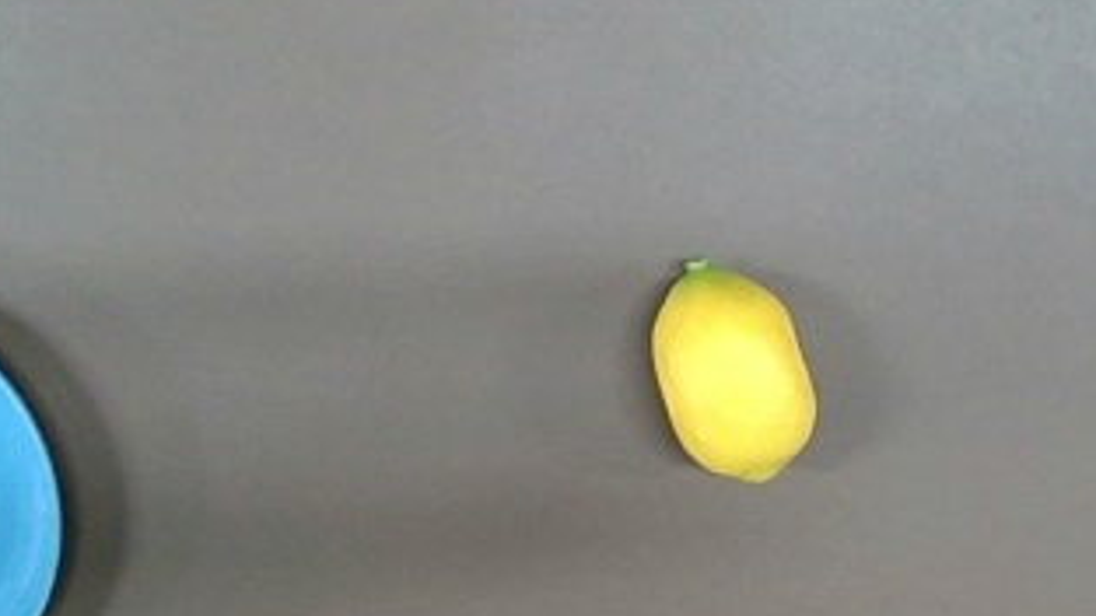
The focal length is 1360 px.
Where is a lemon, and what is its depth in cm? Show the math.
Location: (726, 348)
Opposite edges: (694, 260), (766, 476)
Size in pixels = √((766 − 694)² + (476 − 260)²) = 228 px
Actual size ≈ 9.3 cm
Depth = focal length × actual size ÷ size in pixels = 1360 × 9.3 ÷ 228 = 55.5 cm
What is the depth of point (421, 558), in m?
0.602
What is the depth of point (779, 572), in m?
0.603
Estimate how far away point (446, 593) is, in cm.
60.6
